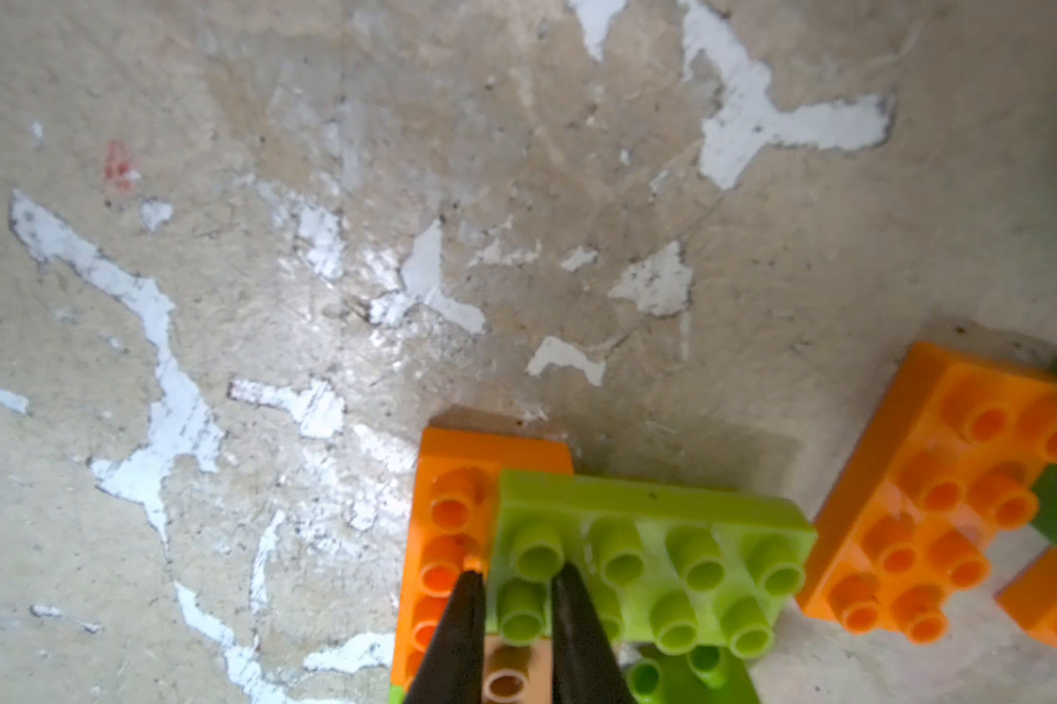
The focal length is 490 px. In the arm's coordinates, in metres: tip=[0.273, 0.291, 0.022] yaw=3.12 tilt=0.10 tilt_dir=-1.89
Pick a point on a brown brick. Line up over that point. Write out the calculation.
Brown brick: pixel (503, 688)
Where the gripper would land: (517, 594)
Offset right in the picture ≈ -0.003 m
Offset up in the picture ≈ -0.023 m
Picture right, in the arm's axes = (cos(yaw), sin(yaw)) = (cos(3.12), sin(3.12)) = (-1.000, 0.022)
Picture up, in the arm's axes = (-sin(yaw), cos(yaw)) = (-0.022, -1.000)
Move = offset right * picture right + offset up * picture up = -0.003 * (-1.000, 0.022) + (-0.023) * (-0.022, -1.000) = (0.004, 0.023) m
New position = tip + move = (0.273, 0.291) + (0.004, 0.023) = (0.277, 0.314) m
Distance to move = sqrt(0.004^2 + 0.023^2) = 0.023 m
Lined up before the move (within 0.02 m)? 0.023 >= 0.02, so no
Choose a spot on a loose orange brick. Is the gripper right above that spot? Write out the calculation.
Loose orange brick: pixel (943, 494)
Where the gripper would land: (517, 594)
Offset right in the picture ≈ 0.086 m
Offset up in the picture ≈ 0.016 m
Picture right, in the arm's axes = (cos(yaw), sin(yaw)) = (cos(3.12), sin(3.12)) = (-1.000, 0.022)
Picture up, in the arm's axes = (-sin(yaw), cos(yaw)) = (-0.022, -1.000)
Move = offset right * picture right + offset up * picture up = 0.086 * (-1.000, 0.022) + 0.016 * (-0.022, -1.000) = (-0.086, -0.014) m
New position = tip + move = (0.273, 0.291) + (-0.086, -0.014) = (0.187, 0.277) m
Distance to move = sqrt((-0.086)^2 + (-0.014)^2) = 0.087 m
Lined up (within 0.02 m)? 0.087 >= 0.02, so no
